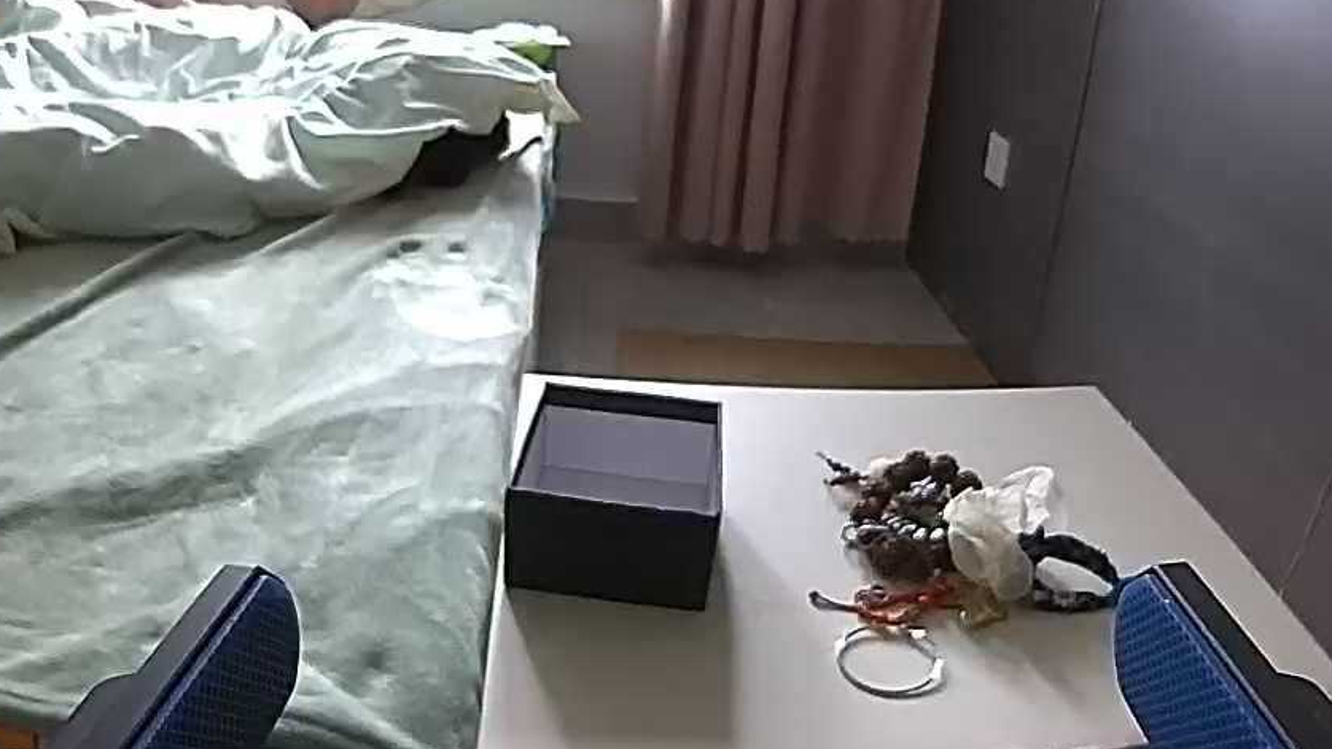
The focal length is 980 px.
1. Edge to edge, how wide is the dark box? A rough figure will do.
0.10 m
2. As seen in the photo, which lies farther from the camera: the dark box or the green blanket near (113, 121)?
the green blanket
